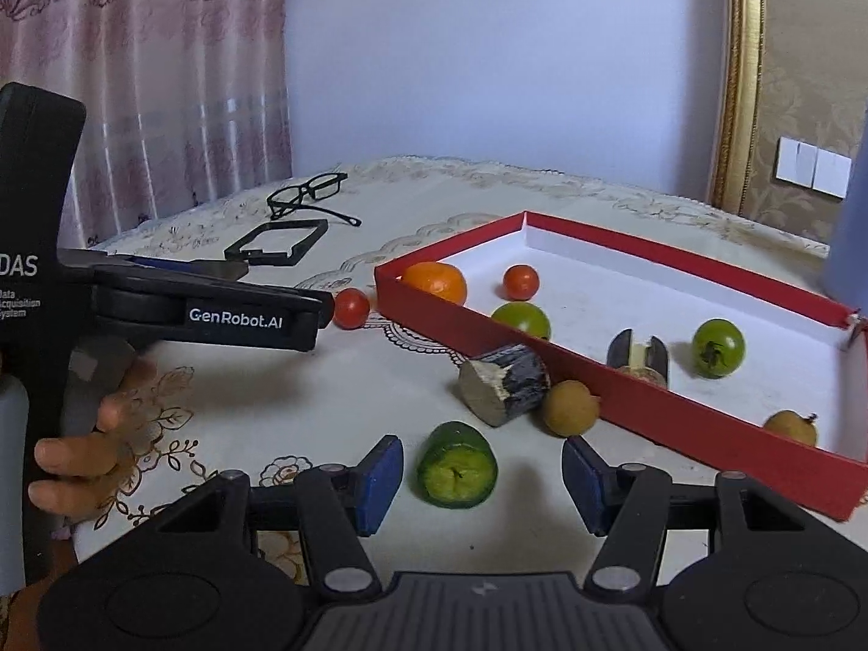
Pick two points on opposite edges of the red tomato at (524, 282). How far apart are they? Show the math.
True size ≈ 2.7 cm
Edges: (502, 282), (539, 282)
Size in pixels = 539 − 502 = 37 px
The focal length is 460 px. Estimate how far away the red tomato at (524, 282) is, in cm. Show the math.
Distance from the camera = focal length × true size ÷ size in pixels = 460 × 2.7 ÷ 37 = 33.6 cm
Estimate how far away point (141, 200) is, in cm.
88.9
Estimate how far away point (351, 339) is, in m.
0.288
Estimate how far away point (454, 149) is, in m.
1.122
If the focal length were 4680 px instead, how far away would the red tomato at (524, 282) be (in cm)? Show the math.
Distance from the camera = focal length × true size ÷ size in pixels = 4680 × 2.7 ÷ 37 = 341.5 cm
